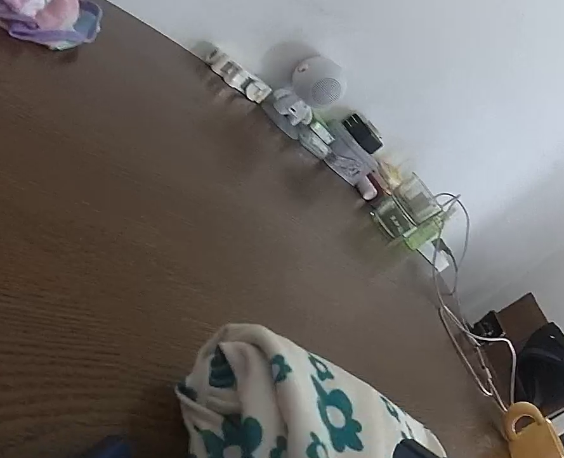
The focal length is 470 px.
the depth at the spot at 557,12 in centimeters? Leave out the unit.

78.3

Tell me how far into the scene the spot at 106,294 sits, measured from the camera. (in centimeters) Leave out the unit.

20.1

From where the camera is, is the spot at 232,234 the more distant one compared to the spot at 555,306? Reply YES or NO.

NO

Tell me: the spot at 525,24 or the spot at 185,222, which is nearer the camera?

spot at 185,222

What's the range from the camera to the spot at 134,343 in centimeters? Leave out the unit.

19.4

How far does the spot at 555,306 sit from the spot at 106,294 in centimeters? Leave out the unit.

170.5

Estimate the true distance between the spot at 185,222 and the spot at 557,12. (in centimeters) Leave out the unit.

92.2

